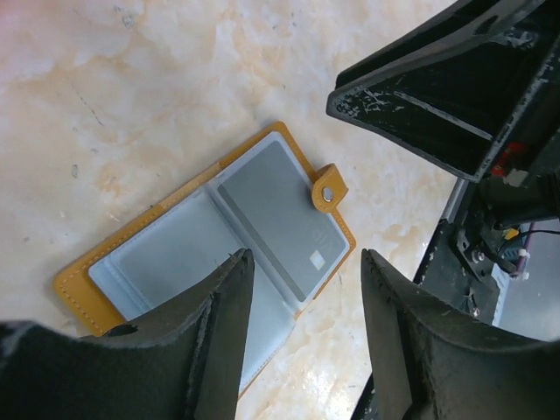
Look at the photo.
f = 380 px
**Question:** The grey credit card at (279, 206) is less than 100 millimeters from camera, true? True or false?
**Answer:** false

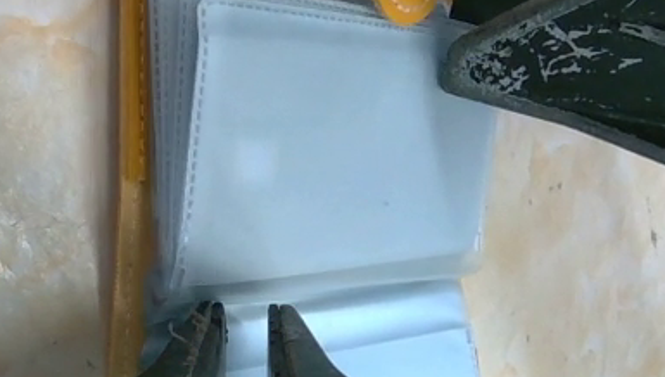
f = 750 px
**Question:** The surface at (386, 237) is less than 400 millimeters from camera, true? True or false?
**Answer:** true

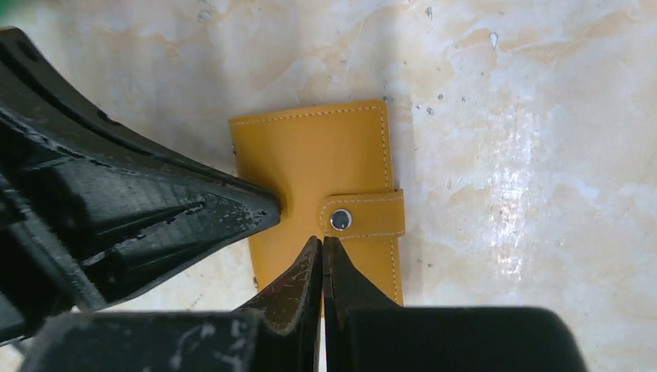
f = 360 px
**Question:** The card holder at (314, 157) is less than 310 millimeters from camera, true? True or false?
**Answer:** true

